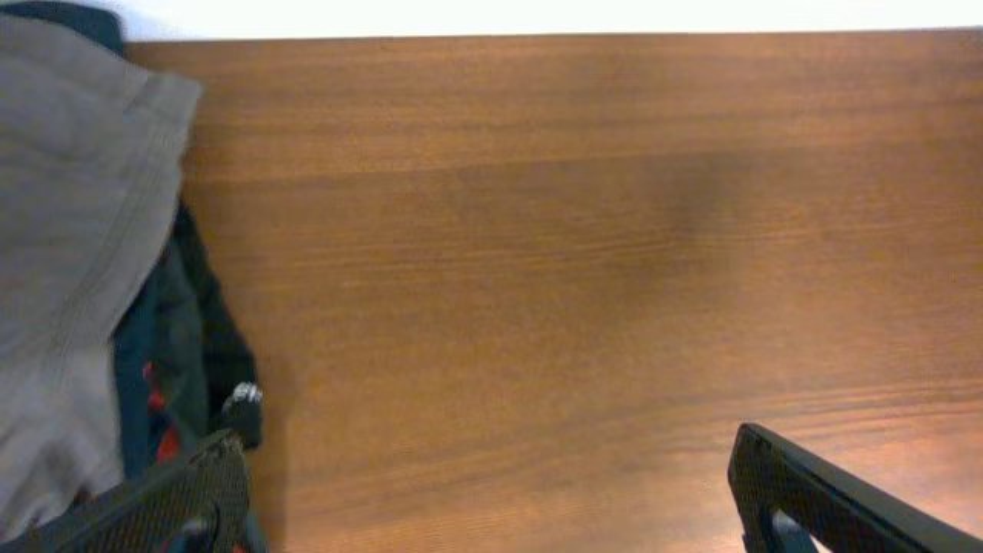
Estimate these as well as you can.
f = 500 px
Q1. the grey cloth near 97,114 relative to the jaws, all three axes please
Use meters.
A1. left: 0.279, then up: 0.022, then forward: 0.292

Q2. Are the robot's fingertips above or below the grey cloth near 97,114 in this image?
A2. below

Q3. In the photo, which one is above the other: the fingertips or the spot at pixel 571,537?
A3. the fingertips

